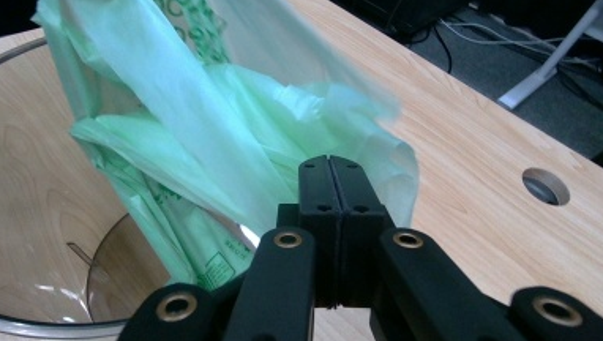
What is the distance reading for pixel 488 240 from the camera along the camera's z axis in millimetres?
321

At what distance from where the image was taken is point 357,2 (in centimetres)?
159.2

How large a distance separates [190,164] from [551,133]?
1.661 meters

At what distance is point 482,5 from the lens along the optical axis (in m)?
1.926

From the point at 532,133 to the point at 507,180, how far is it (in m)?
0.101

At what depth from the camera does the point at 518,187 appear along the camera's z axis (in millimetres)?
367

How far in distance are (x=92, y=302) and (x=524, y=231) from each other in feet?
1.241

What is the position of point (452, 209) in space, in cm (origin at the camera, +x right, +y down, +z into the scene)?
(14.7, 3.8, 33.8)

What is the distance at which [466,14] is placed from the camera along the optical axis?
6.275 feet

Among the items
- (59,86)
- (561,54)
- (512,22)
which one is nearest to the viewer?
(59,86)

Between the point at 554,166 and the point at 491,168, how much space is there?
81mm

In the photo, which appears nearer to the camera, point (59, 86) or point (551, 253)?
point (551, 253)

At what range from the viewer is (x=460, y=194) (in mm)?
350

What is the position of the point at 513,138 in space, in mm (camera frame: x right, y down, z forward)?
(254, -39, 415)

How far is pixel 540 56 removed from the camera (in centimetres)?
171.5

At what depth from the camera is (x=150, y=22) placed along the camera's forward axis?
0.352ft

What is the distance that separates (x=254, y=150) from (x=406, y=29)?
168.0 centimetres

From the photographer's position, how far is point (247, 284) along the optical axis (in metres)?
0.058

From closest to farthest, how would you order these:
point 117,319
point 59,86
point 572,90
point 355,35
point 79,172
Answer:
point 117,319
point 79,172
point 59,86
point 355,35
point 572,90

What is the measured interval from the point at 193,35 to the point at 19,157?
0.905 feet

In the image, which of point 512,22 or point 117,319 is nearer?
point 117,319

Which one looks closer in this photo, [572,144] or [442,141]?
[442,141]

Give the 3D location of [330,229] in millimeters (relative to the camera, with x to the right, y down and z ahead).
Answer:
(7, 13, 79)
